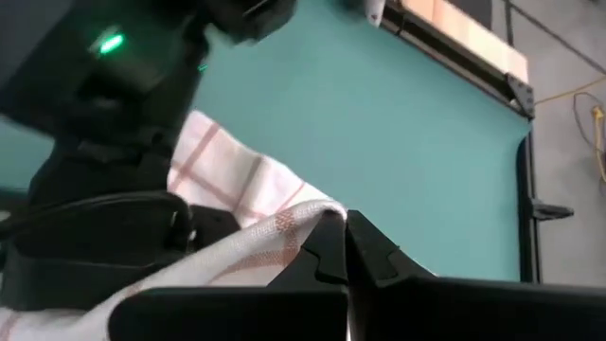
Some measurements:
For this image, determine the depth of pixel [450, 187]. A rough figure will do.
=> 43 centimeters
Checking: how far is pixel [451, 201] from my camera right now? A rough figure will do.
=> 42 centimeters
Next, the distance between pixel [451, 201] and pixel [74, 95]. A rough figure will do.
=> 42 centimeters
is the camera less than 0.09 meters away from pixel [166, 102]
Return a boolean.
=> False
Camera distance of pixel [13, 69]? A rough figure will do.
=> 10 centimeters
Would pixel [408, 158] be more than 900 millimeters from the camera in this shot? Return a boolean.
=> False
